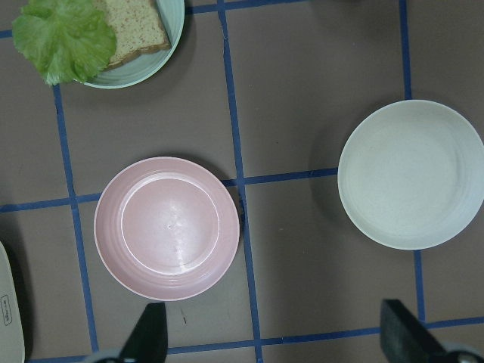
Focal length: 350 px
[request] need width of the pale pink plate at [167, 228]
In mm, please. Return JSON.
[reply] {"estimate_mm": 201}
